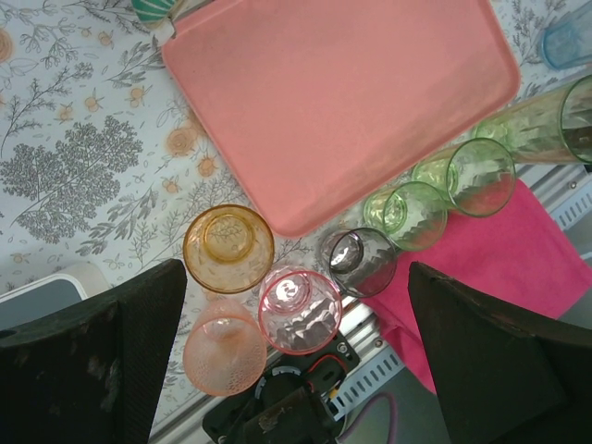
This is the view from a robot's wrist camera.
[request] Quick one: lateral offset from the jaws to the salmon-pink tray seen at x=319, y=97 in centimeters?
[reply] right 2.7 cm
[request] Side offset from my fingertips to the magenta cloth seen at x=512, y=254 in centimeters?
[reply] right 27.1 cm
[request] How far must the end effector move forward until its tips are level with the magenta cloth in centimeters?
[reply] about 17.9 cm
